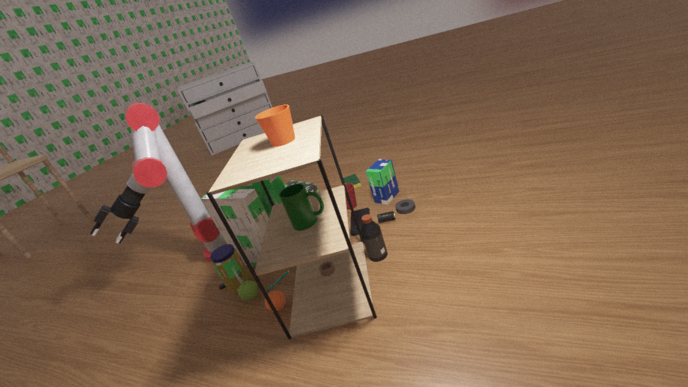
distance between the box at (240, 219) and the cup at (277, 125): 44.1 cm.
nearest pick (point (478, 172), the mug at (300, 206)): The mug at (300, 206).
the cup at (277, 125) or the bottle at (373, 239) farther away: The bottle.
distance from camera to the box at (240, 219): 109.5 cm.
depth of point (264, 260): 82.2 cm.
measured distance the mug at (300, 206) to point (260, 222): 28.1 cm.
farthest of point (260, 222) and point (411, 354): Point (260, 222).
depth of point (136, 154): 106.1 cm.
